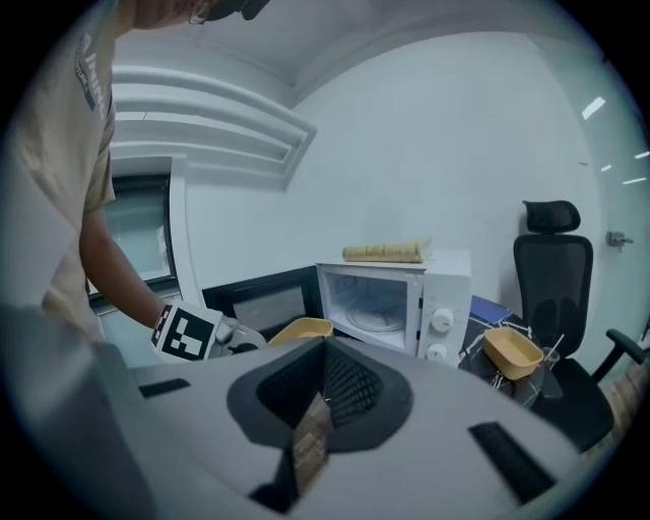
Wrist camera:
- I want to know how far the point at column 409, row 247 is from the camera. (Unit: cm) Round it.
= 31
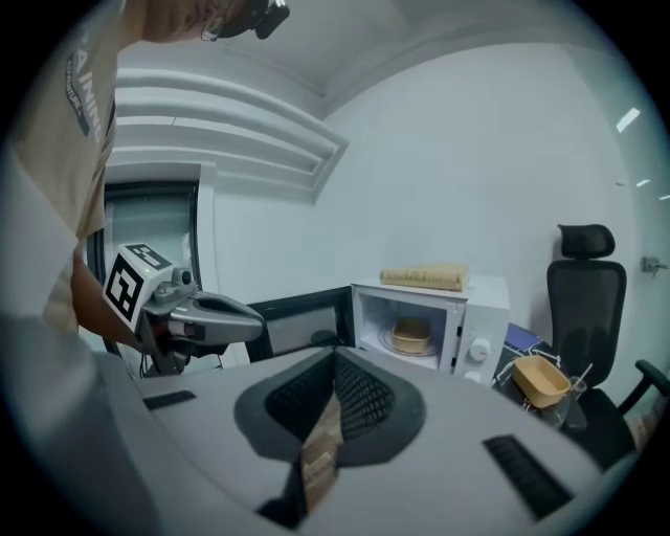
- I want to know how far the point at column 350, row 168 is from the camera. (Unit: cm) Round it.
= 114
